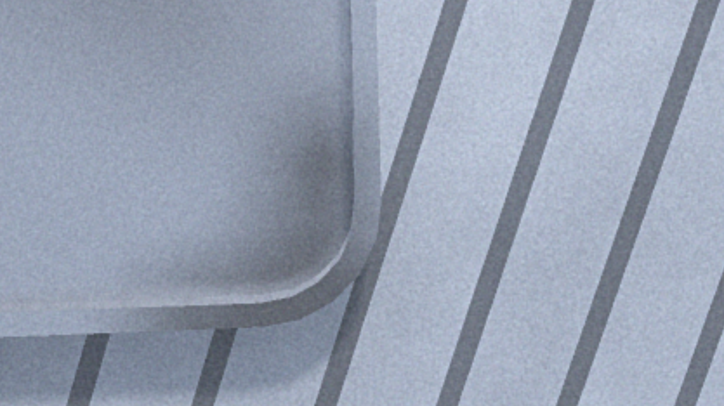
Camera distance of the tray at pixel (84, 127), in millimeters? 124
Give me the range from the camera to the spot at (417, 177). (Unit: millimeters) 130
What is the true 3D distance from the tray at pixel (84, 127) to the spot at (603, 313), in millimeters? 92
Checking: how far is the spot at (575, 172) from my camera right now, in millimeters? 132
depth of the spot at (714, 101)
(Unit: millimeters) 132
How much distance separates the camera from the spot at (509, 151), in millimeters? 131
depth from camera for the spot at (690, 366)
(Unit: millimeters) 135
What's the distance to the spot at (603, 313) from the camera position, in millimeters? 133
